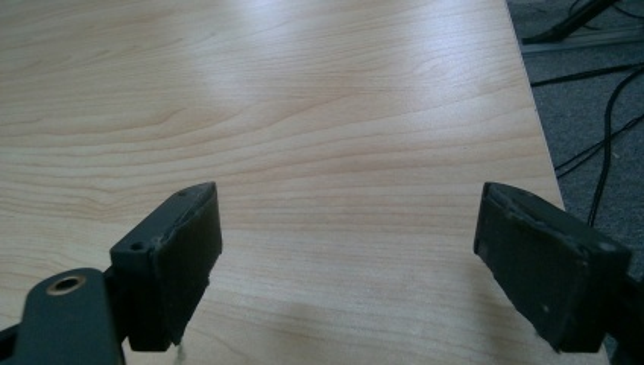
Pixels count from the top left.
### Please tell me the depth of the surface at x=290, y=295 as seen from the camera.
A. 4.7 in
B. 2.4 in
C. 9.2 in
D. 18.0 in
A.

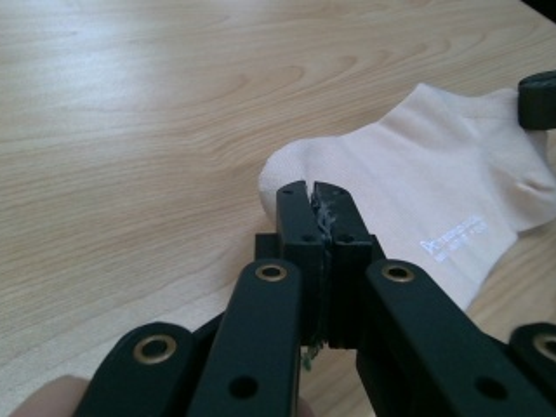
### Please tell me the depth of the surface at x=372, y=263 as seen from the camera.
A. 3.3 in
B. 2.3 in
A.

